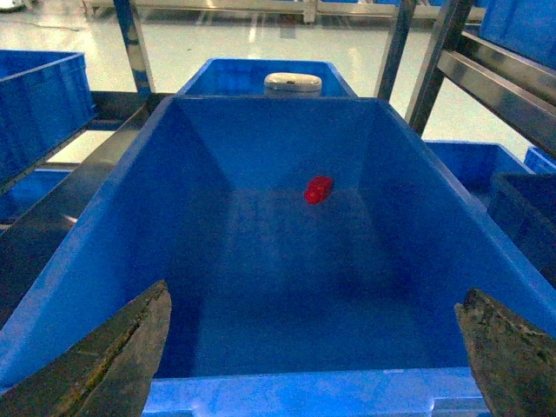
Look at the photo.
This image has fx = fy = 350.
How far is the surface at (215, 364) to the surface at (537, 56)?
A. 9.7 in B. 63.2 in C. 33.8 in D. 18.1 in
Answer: C
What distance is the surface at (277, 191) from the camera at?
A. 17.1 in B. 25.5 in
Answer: B
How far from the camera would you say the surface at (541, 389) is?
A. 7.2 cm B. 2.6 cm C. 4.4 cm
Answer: A
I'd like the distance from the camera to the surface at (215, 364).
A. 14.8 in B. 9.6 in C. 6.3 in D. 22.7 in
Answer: A
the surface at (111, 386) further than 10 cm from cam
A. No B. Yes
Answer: A
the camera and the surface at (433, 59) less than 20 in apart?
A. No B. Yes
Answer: A
